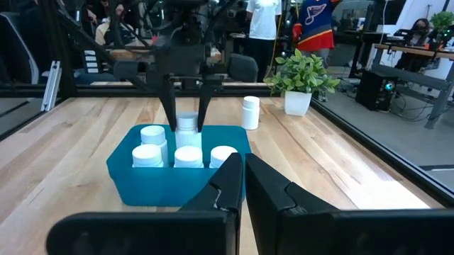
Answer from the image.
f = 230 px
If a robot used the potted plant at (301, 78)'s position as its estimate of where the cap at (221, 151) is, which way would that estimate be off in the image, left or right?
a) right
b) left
a
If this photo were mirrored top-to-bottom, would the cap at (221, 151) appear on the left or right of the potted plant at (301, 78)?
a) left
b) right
a
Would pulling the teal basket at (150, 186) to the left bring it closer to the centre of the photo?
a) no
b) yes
a
